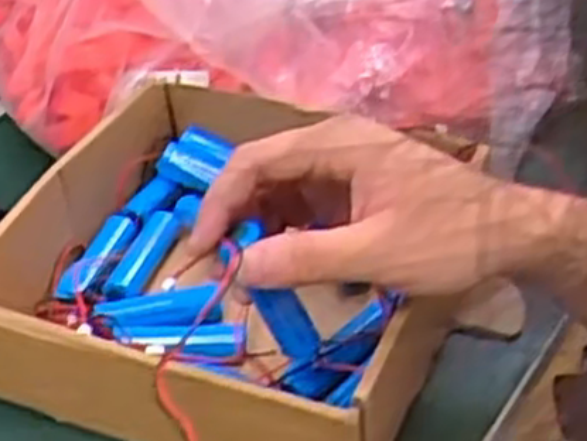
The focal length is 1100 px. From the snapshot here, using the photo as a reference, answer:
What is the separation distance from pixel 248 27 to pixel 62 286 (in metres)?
0.188

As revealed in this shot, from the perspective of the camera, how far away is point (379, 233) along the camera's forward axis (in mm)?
445

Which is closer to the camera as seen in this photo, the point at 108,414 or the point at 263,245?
the point at 263,245

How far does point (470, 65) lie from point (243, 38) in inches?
5.24

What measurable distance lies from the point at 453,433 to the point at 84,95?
0.296m

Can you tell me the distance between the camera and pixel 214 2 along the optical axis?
619 mm

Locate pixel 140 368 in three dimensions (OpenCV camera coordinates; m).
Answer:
(-0.065, 0.063, 0.469)

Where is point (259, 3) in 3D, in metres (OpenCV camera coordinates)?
(-0.020, -0.126, 0.635)

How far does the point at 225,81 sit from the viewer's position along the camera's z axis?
64.2 centimetres

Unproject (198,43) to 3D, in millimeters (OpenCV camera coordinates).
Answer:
(-54, -102, 625)

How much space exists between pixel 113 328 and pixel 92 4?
24.2cm

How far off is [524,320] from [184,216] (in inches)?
7.28

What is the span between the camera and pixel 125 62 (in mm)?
656

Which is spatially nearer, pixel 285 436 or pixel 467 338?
pixel 285 436

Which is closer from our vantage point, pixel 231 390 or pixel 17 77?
pixel 231 390

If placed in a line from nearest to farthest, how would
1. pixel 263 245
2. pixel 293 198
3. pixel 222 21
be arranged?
pixel 263 245 < pixel 293 198 < pixel 222 21

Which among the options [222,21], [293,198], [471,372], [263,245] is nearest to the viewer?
[263,245]

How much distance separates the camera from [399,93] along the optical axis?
2.099ft

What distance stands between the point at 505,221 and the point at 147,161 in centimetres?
24.3

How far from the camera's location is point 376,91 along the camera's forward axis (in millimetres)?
638

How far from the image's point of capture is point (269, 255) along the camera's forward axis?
0.440 metres

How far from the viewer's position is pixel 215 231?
0.453 m

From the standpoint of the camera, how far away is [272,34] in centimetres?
64.6
